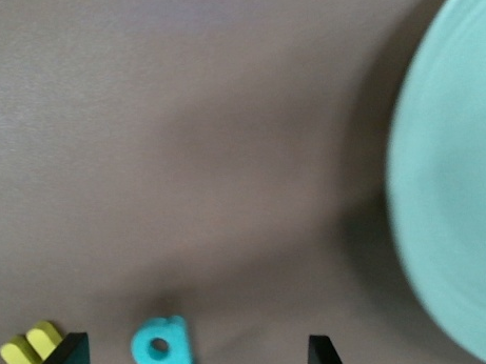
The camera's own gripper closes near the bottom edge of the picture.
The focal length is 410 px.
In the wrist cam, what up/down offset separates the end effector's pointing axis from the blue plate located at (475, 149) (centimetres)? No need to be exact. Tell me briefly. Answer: Should be 8 centimeters up.
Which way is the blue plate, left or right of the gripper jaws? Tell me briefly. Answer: Right, that's it.
